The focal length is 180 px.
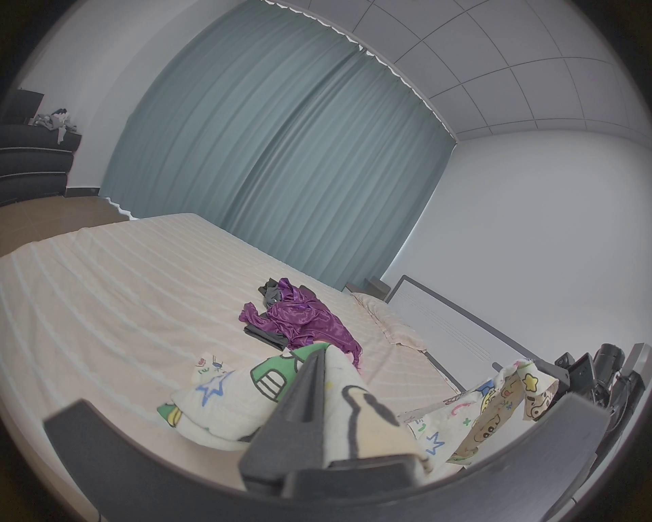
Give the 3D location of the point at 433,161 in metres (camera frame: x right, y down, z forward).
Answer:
(1.356, -1.240, 1.810)

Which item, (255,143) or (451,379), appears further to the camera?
(255,143)

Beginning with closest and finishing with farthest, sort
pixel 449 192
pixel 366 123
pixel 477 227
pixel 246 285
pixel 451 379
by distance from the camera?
1. pixel 246 285
2. pixel 451 379
3. pixel 477 227
4. pixel 366 123
5. pixel 449 192

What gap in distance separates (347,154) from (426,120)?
125.3cm

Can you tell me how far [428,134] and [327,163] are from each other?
143.2cm

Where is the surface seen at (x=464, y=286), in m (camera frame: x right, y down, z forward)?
(1.091, 0.206, 1.147)

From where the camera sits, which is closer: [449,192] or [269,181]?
[269,181]

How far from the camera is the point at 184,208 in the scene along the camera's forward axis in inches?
52.09

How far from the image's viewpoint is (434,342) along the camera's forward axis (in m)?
1.137

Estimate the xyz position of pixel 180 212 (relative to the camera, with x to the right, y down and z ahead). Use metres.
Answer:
(-1.345, -0.448, 1.324)

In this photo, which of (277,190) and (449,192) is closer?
(277,190)

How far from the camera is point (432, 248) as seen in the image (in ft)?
5.298

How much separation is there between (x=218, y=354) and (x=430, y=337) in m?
1.419

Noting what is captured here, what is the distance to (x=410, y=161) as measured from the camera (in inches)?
68.19

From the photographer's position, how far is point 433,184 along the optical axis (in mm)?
1898

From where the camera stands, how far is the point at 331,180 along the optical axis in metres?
1.587

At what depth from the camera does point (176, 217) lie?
33.99 inches

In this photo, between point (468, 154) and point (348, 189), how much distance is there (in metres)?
1.654

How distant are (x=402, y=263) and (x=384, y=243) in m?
0.304

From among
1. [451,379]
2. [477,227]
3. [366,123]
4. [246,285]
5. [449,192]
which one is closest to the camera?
[246,285]

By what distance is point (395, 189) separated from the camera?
1.786 m

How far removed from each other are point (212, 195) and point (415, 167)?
7.095 ft

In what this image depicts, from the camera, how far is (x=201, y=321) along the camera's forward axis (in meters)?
0.389
